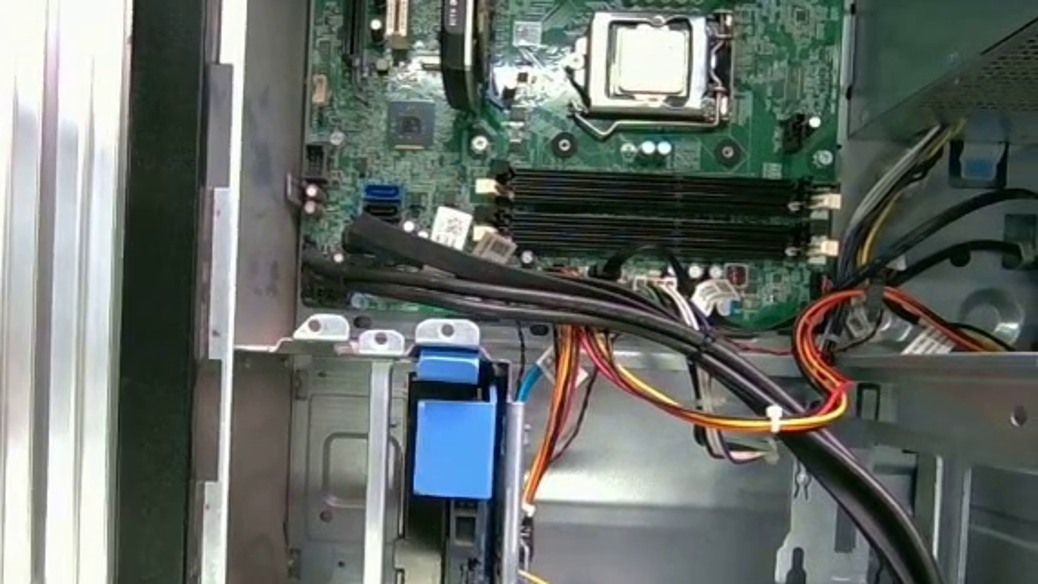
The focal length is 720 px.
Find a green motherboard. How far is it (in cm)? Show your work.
Pixel: (387, 127)
Edges: (309, 96), (839, 96)
Size in pixels = 839 - 309 = 530 px
Physical size ≈ 24.6 cm
Depth = focal length * physical size / size in pixels = 720 * 24.6 / 530 = 33.4 cm
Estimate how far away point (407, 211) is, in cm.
33.4
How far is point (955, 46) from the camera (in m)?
0.261
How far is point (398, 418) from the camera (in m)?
0.203
